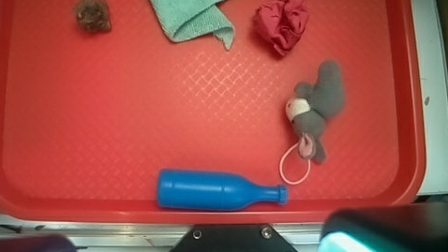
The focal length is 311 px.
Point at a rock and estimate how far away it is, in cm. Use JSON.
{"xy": [92, 13], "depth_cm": 26.2}
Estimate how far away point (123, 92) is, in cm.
28.3
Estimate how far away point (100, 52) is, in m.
0.29
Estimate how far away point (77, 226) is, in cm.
27.2
